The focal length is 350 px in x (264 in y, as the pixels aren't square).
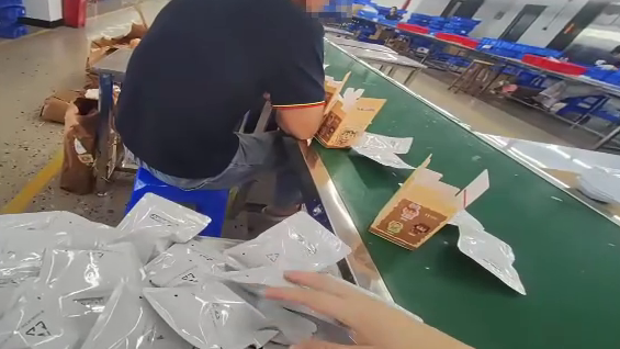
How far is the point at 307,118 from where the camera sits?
2.682 feet

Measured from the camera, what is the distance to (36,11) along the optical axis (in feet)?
11.53

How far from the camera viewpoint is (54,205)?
4.199ft

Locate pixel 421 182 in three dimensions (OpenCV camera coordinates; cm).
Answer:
(15.3, 1.5, 56.9)

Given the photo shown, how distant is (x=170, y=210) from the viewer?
437mm

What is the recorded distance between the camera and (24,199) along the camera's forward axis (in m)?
1.25

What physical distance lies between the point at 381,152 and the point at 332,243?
0.46m

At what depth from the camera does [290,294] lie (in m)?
0.30

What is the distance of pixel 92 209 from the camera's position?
1.32m

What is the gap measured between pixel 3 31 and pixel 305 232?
4802 mm

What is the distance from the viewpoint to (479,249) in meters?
0.61

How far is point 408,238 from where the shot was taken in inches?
22.90

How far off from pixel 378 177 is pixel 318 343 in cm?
61.2

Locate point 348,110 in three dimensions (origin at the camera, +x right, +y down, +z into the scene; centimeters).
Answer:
(7.8, -18.6, 80.5)

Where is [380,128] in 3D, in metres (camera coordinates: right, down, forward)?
(0.215, -0.201, 1.222)

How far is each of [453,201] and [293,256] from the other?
0.821ft
